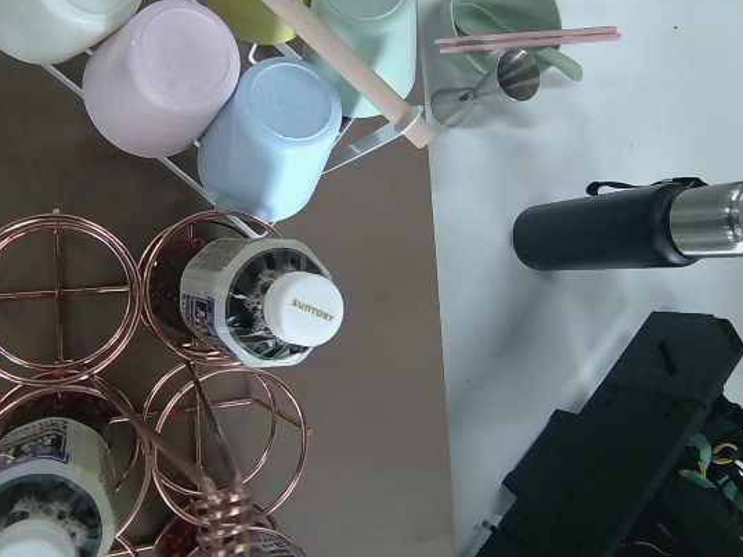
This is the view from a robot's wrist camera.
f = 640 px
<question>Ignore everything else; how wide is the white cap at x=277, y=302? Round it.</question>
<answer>About 3 centimeters.</answer>
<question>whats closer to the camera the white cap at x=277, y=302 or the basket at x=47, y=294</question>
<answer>The white cap.</answer>
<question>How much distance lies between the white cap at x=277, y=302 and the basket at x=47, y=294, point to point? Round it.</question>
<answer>About 23 centimeters.</answer>
